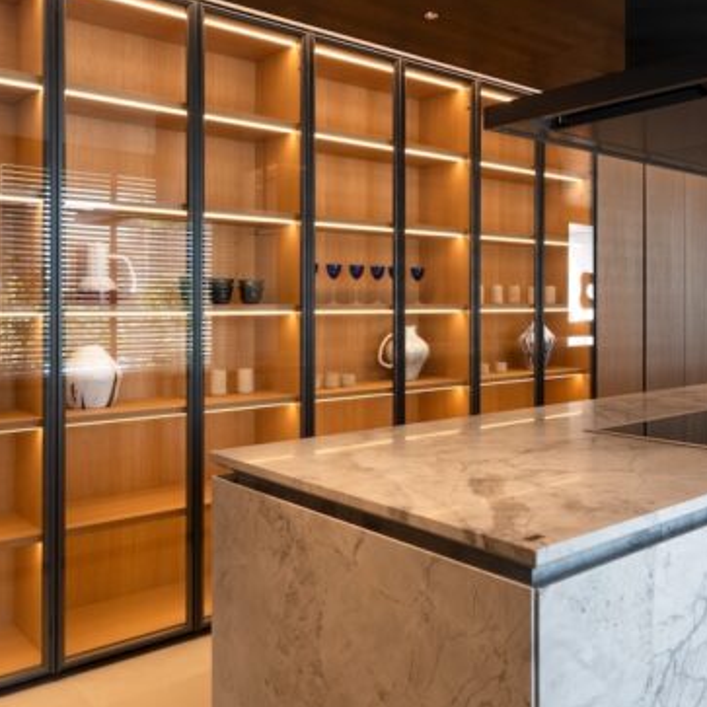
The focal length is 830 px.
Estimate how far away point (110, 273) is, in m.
2.961
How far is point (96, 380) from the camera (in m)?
2.949
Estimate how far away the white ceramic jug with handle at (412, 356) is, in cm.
395.9
